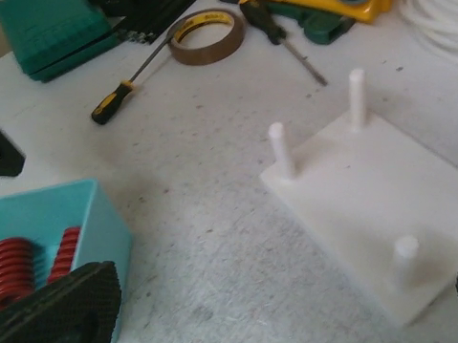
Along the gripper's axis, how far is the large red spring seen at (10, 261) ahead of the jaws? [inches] Approx. 6 in.
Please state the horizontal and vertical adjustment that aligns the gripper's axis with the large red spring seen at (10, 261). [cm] 22 cm left, 14 cm down.
